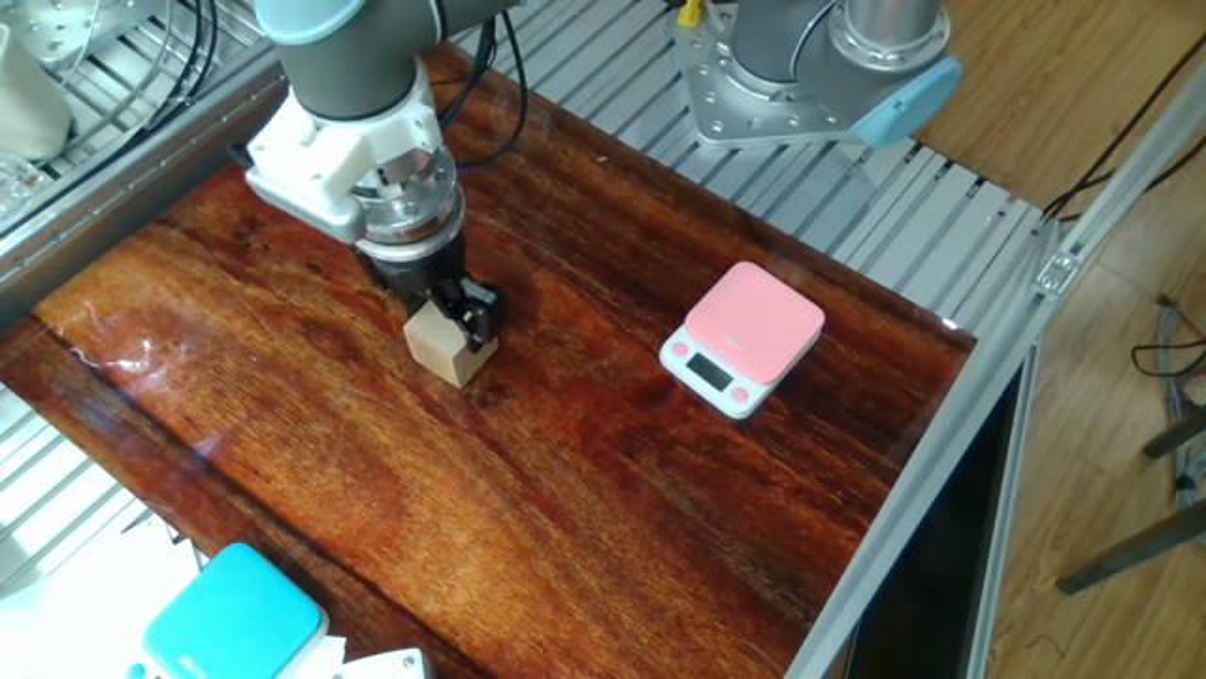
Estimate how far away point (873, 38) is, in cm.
80.9
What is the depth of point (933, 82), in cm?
83.8
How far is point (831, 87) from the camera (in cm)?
89.1
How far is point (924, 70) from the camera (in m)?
0.832
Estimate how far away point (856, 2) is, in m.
0.795
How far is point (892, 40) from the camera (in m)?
0.802
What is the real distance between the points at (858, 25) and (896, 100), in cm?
8.5
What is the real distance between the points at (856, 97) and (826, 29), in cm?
8.0
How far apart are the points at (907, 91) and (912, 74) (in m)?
0.016
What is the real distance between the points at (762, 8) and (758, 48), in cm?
4.9
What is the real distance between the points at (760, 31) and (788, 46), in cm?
4.3
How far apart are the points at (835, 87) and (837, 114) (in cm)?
3.3
